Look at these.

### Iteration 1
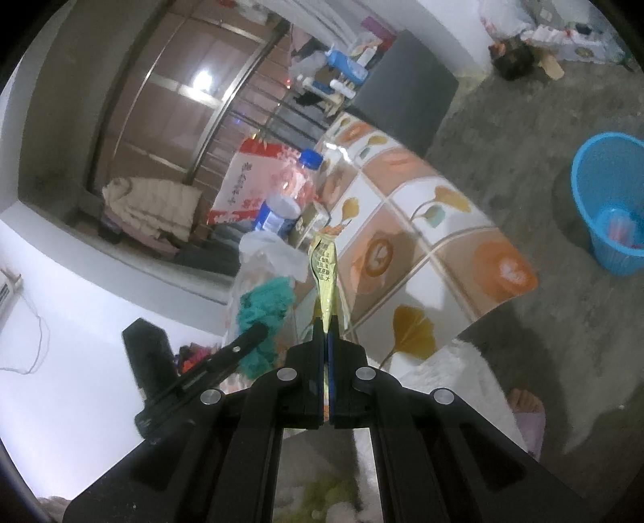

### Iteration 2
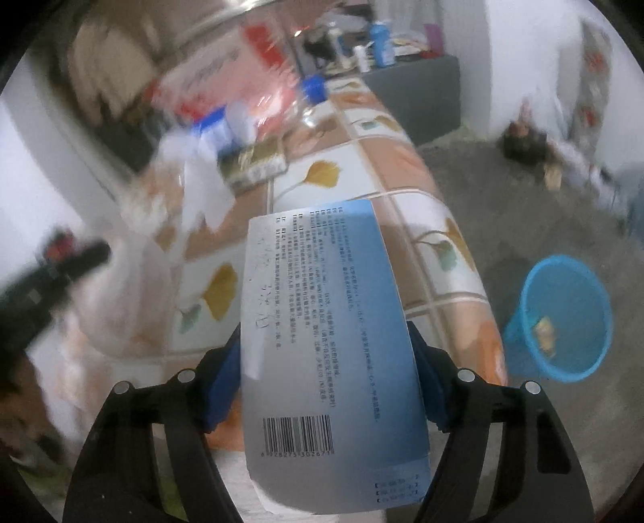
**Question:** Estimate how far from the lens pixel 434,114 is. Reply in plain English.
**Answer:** That's 86cm.

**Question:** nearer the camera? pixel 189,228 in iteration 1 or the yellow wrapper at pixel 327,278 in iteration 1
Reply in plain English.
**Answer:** The nearer one is the yellow wrapper at pixel 327,278 in iteration 1.

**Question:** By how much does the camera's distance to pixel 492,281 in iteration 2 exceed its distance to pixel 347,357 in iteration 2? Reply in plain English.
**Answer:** I'd say 48cm.

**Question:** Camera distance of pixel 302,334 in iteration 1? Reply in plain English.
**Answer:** Pixel 302,334 in iteration 1 sits about 30cm away.

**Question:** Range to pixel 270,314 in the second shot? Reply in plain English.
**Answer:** 10cm.

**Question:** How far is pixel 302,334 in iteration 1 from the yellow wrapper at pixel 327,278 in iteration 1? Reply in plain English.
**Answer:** 20cm

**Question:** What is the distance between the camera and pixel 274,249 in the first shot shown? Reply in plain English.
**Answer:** The depth is 34cm.

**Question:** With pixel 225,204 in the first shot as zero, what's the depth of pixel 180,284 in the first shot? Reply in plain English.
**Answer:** Estimated 111cm.

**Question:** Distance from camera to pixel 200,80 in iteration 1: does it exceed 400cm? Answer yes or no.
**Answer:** No

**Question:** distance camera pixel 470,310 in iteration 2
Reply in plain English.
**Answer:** Close to 11cm.

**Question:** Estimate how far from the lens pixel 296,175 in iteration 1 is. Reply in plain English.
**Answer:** Roughly 42cm.

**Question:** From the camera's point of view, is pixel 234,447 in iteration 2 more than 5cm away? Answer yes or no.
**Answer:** Yes

